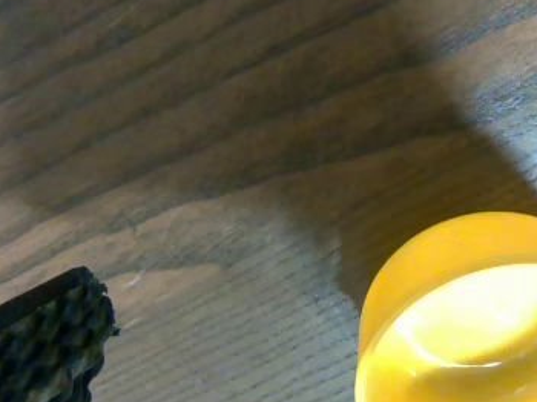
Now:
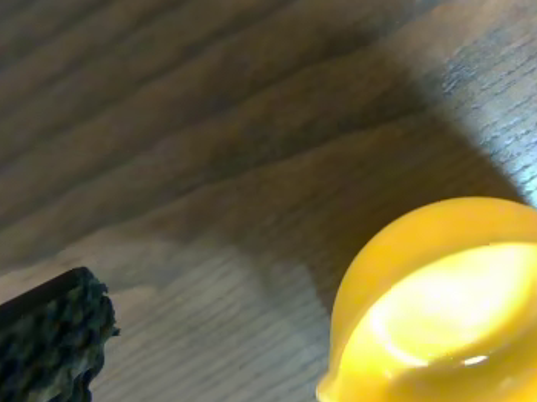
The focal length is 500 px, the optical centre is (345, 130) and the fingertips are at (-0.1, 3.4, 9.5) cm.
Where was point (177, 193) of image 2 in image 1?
[252, 179]
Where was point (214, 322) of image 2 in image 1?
[271, 304]
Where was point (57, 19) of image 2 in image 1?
[156, 11]
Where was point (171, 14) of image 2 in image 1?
[261, 14]
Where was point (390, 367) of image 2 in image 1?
[415, 366]
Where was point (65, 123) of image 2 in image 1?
[152, 108]
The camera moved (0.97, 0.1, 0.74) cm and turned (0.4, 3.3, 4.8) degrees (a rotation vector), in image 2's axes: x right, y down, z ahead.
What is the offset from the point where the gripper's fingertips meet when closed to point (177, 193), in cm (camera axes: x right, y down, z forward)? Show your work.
Match in image 1: (252, 179)
Lens distortion: small
With the camera's turn undone = (252, 179) rotated by (-0.4, -3.3, -4.8) degrees = (226, 192)
Shift in x = 226 − 177 = 49 px
Pixels from centre = 226 − 345 = -119 px
Depth = (focal length × move right − pixels from centre × move ahead) ÷ shift = (500 × 0.97 − (-119) × 0.74) ÷ 49 = (485 − (-88.06)) ÷ 49 = 573.06 ÷ 49 = 11.7 cm
Right of the camera = (x − centre x) × depth ÷ focal length = (177 − 345) × 11.7 ÷ 500 = -3.9 cm
Down from the camera = (y − centre y) × depth ÷ focal length = (193 − 130) × 11.7 ÷ 500 = 1.5 cm
Offset = (right, down, depth) − fingertips = (-3.9, 1.5, 11.7) − (-0.1, 3.4, 9.5) = (-3.8, -1.9, 2.2) cm
Between the fingers? no
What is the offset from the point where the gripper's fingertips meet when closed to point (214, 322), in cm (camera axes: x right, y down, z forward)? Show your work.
Match in image 1: (271, 304)
Lens distortion: small
With the camera's turn undone = (271, 304) rotated by (-0.4, -3.3, -4.8) degrees = (256, 316)
Shift in x = 256 − 214 = 42 px
Pixels from centre = 256 − 345 = -89 px
Depth = (focal length × move right − pixels from centre × move ahead) ÷ shift = (500 × 0.97 − (-89) × 0.74) ÷ 42 = (485 − (-65.86)) ÷ 42 = 550.86 ÷ 42 = 13.1 cm
Right of the camera = (x − centre x) × depth ÷ focal length = (214 − 345) × 13.1 ÷ 500 = -3.4 cm
Down from the camera = (y − centre y) × depth ÷ focal length = (322 − 130) × 13.1 ÷ 500 = 5.0 cm
Offset = (right, down, depth) − fingertips = (-3.4, 5.0, 13.1) − (-0.1, 3.4, 9.5) = (-3.3, 1.6, 3.6) cm
Between the fingers? no
